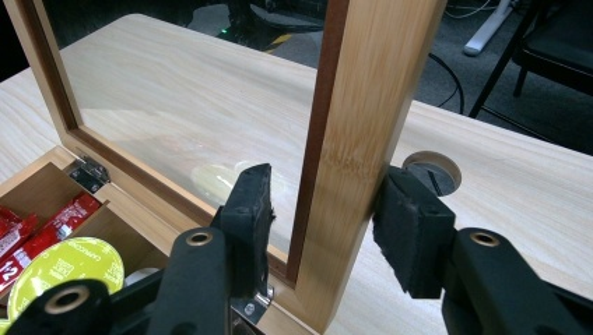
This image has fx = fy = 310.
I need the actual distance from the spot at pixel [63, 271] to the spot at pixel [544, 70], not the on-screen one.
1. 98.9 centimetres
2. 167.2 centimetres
1. 98.9 centimetres
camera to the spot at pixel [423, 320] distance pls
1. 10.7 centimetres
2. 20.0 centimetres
2. 20.0 centimetres
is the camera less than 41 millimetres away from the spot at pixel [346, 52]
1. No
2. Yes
1. No
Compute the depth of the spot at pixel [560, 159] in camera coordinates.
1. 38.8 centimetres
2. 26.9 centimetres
2. 26.9 centimetres
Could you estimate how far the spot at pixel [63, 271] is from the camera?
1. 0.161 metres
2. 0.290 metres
1. 0.161 metres
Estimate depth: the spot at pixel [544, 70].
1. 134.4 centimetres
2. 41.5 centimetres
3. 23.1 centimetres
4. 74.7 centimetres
4. 74.7 centimetres
